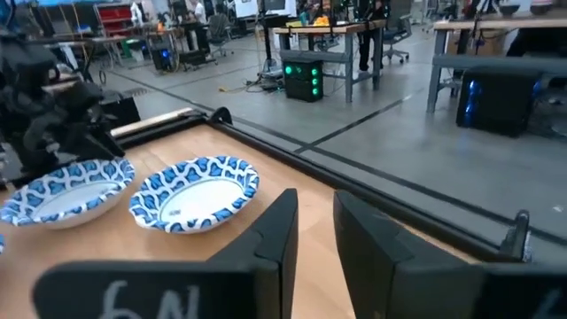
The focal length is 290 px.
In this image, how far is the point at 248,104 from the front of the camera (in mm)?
4300

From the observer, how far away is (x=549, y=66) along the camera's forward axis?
2410mm

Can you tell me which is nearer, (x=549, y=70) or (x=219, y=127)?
(x=219, y=127)

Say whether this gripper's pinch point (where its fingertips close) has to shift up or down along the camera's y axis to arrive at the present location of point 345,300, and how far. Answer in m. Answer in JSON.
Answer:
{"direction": "down", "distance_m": 0.120}

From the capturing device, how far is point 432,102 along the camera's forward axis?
329.6 centimetres

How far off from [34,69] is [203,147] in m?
0.32

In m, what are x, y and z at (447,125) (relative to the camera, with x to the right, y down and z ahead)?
(1.659, -0.344, 2.875)

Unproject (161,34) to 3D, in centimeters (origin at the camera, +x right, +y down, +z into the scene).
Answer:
(-227.6, -233.5, 529.5)

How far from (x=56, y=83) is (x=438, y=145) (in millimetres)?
2666

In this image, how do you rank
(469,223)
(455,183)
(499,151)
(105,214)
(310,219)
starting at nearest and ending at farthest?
(310,219)
(105,214)
(469,223)
(455,183)
(499,151)

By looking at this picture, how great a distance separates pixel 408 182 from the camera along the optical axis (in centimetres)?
203.9

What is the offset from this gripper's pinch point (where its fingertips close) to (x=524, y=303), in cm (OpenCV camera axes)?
(2.0, 0.0, -7.4)

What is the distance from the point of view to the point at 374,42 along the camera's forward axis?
156.16 inches

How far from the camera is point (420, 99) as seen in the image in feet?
12.08

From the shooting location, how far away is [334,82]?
451.0 centimetres

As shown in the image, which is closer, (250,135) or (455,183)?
(250,135)

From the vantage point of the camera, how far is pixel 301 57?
3877mm

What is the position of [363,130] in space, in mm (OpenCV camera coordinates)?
(834, -300, 2987)

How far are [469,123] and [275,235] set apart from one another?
3253 mm

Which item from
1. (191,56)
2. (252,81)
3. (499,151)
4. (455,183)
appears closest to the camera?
(455,183)

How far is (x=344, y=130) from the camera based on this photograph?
303.5cm

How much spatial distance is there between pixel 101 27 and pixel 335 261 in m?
6.13

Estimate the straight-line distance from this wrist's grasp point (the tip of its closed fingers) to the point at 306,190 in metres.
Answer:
0.36

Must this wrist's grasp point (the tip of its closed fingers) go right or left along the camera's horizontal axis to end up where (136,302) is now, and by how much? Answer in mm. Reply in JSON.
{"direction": "left", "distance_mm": 28}

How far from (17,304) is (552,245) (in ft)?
6.41

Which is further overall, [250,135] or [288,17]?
[288,17]

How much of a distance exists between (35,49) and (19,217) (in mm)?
270
